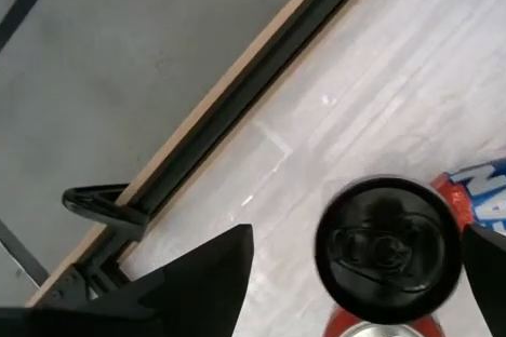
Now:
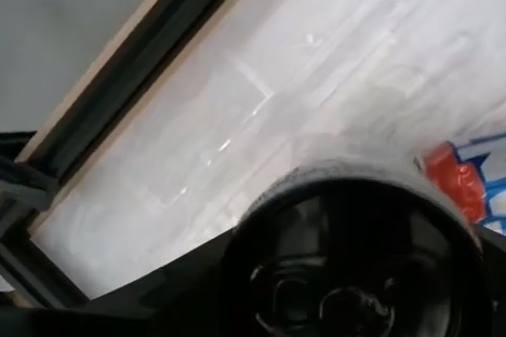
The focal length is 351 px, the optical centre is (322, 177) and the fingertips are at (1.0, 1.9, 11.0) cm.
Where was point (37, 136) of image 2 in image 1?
[131, 186]
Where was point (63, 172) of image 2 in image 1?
[152, 211]
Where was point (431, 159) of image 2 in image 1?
[435, 184]
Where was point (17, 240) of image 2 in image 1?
[112, 267]
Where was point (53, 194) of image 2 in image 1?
[145, 228]
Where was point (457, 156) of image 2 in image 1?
[451, 180]
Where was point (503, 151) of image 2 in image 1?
[482, 175]
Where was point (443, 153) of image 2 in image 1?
[442, 180]
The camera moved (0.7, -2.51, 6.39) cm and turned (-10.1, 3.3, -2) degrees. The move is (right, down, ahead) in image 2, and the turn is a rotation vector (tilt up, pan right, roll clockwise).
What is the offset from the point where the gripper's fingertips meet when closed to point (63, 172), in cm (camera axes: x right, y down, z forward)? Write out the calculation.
In image 1: (152, 211)
Lens distortion: small
Without the rotation = (152, 211) rotated by (10.1, -3.3, 2) degrees = (126, 143)
Shift in x = 126 − 63 = 63 px
Pixels from centre = 126 − 322 = -196 px
Depth = (focal length × move right − pixels from centre × move ahead) / shift = (351 × 0.7 − (-196) × 6.39) / 63 = (245.7 − (-1252.44)) / 63 = 1498.14 / 63 = 23.8 cm
Right of the camera ≈ -17.8 cm
Down from the camera ≈ -0.4 cm
From the fingertips = (right, down, depth) − fingertips = (-17.8, -0.4, 23.8) − (1.0, 1.9, 11.0) = (-18.8, -2.3, 12.8) cm
Between the fingers? no
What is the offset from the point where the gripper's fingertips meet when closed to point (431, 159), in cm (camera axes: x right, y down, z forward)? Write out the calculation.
In image 1: (435, 184)
Lens distortion: small
Without the rotation = (435, 184) rotated by (10.1, -3.3, 2) degrees = (415, 126)
Shift in y = 126 − 159 = -33 px
Pixels from centre = 126 − 177 = -51 px
Depth = (focal length × move down − pixels from centre × move ahead) / shift = (351 × (-2.51) − (-51) × 6.39) / (-33) = (-881.01 − (-325.89)) / (-33) = -555.12 / (-33) = 16.8 cm
Right of the camera = (x − centre x) × depth / focal length = (431 − 322) × 16.8 / 351 = 5.2 cm
Down from the camera = (y − centre y) × depth / focal length = (159 − 177) × 16.8 / 351 = -0.9 cm
From the fingertips = (right, down, depth) − fingertips = (5.2, -0.9, 16.8) − (1.0, 1.9, 11.0) = (4.2, -2.8, 5.8) cm
Between the fingers? no
